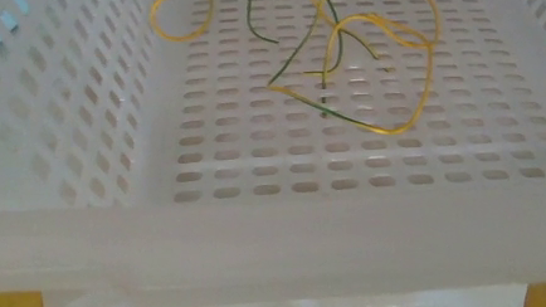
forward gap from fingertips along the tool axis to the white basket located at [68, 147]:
7.9 cm
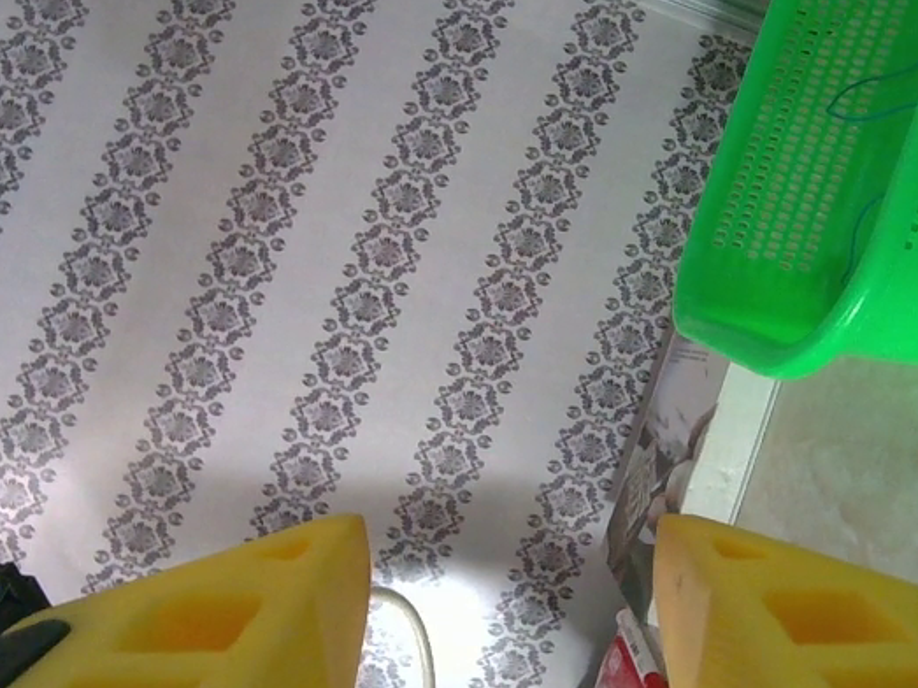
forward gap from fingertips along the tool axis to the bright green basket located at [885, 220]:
16.6 cm
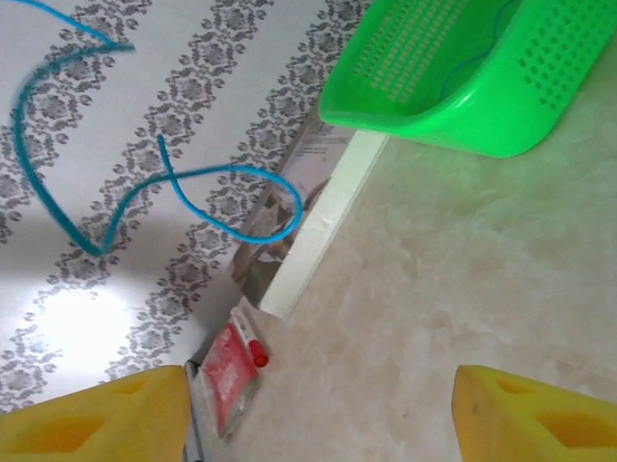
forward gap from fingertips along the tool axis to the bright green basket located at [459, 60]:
41.1 cm
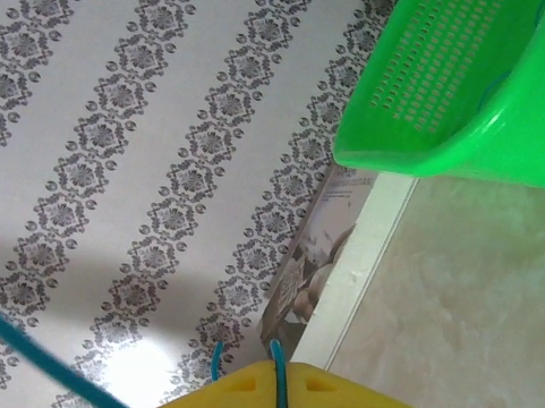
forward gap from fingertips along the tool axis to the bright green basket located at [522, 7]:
36.4 cm
